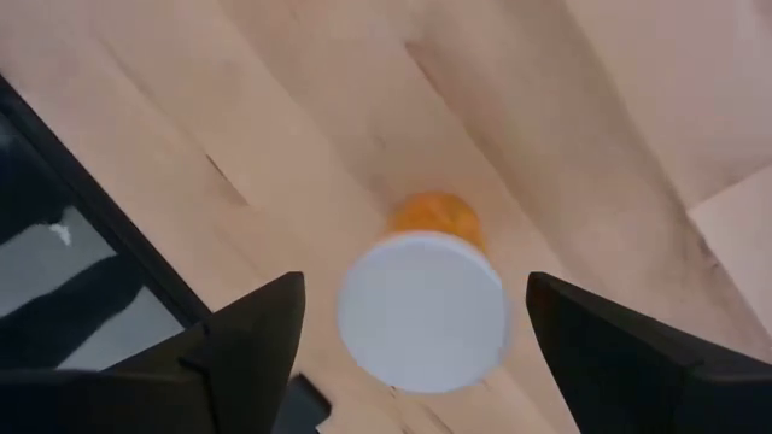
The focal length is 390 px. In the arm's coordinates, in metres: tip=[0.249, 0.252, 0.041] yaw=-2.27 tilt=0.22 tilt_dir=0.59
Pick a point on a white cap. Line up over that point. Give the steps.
White cap: at (422, 299)
Going straight down, the gripper lands at: (420, 287)
Error right in the picture: about 0.002 m
Error up in the picture: about 0.003 m
Picture right, in the arm's axes = (cos(yaw), sin(yaw)) = (cos(-2.27), sin(-2.27)) = (-0.644, -0.765)
Picture up, in the arm's axes = (-sin(yaw), cos(yaw)) = (0.765, -0.644)
Move = error right * picture right + error up * picture up = 0.002 * (-0.644, -0.765) + 0.003 * (0.765, -0.644) = (0.001, -0.003) m
New position = tip + move = (0.249, 0.252) + (0.001, -0.003) = (0.250, 0.249) m
Distance to move = sqrt(0.001^2 + (-0.003)^2) = 0.003 m
Already lined up (within 0.02 m)? 0.003 < 0.02, so yes
